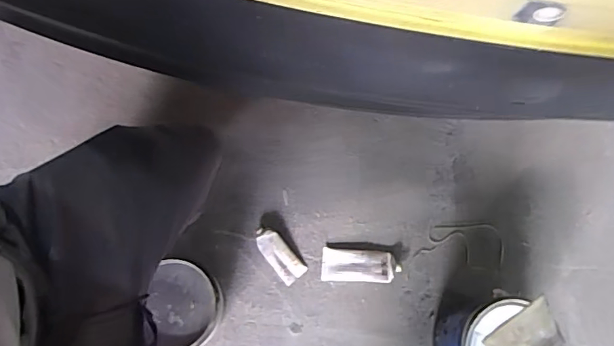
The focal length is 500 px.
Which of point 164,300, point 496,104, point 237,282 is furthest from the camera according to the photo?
point 237,282

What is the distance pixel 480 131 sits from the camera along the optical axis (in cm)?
96.4

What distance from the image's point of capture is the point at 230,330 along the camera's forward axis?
84.2 cm

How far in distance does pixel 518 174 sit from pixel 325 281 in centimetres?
42.1

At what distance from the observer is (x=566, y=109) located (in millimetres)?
486

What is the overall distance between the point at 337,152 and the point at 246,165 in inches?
6.81

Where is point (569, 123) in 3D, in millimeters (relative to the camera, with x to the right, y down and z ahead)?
(512, -96, 972)

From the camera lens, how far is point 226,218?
879mm

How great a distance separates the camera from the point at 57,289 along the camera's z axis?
52.8cm

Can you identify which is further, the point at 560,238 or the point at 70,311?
the point at 560,238

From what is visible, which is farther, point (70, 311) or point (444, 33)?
point (70, 311)

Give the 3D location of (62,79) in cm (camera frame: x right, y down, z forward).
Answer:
(-46.1, -17.7, 93.3)

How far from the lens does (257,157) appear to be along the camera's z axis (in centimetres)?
91.3

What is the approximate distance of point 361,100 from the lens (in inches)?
20.80

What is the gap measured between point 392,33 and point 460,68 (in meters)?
0.090

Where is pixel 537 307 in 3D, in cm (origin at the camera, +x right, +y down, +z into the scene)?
(33.7, 19.7, 72.9)

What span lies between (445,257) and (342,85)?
0.522m

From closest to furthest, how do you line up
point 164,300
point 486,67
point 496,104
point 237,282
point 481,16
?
point 481,16 < point 486,67 < point 496,104 < point 164,300 < point 237,282

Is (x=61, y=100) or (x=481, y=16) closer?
(x=481, y=16)

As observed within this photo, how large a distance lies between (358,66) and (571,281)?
705mm

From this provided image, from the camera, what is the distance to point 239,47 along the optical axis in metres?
0.440

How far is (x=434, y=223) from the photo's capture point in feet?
3.001

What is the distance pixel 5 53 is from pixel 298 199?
612 millimetres
